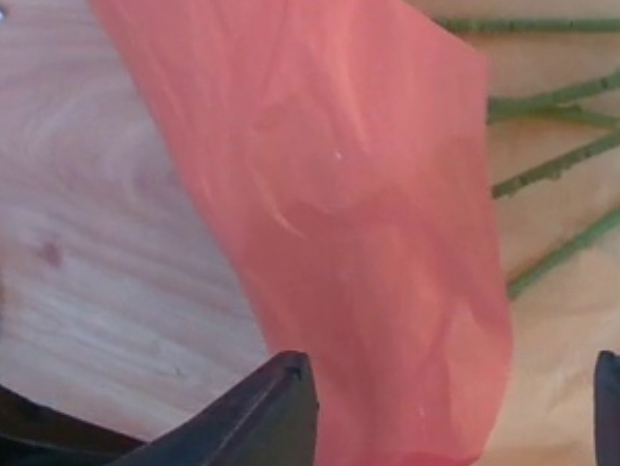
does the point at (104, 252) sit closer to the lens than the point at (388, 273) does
No
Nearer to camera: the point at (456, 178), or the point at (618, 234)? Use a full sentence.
Comparing the point at (456, 178) with the point at (618, 234), the nearer to the camera is the point at (456, 178).
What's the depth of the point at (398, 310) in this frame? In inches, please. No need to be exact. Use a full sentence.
The point at (398, 310) sits 9 inches from the camera.
